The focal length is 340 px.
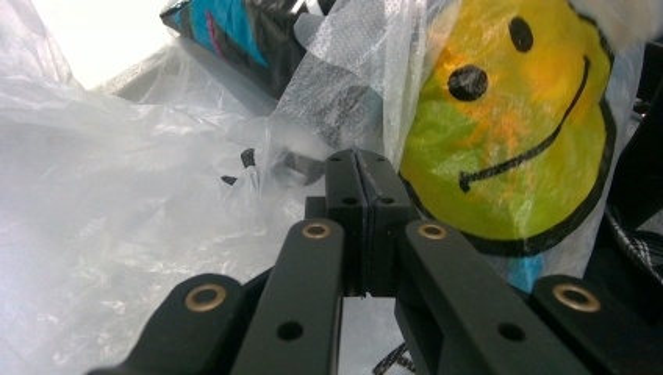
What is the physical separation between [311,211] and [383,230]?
0.021 m

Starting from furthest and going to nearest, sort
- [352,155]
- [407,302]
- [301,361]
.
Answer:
[352,155]
[407,302]
[301,361]

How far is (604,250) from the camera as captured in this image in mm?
266

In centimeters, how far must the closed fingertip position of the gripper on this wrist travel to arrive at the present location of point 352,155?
1.4

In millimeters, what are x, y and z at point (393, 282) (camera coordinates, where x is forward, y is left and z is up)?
(85, -15, -24)

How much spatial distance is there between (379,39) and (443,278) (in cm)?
8.7

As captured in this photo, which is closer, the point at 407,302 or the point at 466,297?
the point at 466,297

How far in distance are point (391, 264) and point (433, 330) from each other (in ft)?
0.061

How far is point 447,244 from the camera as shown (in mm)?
71

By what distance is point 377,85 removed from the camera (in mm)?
120

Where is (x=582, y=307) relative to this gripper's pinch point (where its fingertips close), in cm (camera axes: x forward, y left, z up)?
(-5.2, -3.7, -2.5)

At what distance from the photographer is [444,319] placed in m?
0.056

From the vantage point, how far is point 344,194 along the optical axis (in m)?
0.089

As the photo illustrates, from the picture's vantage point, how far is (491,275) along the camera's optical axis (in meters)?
0.061

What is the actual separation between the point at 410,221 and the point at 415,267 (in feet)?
0.056

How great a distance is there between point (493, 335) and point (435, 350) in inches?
0.85

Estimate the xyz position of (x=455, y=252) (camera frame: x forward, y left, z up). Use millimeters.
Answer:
(68, -25, -13)

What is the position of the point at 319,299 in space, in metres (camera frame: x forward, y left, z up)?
(0.057, 0.002, -0.019)

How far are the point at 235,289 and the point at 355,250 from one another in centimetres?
3.4

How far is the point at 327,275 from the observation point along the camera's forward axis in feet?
0.205

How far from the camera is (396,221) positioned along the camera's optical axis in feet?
0.269

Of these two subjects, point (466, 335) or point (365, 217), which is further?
point (365, 217)

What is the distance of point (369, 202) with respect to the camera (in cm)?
8.7

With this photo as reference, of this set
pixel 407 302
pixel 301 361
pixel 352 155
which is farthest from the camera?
pixel 352 155

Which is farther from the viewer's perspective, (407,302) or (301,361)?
(407,302)
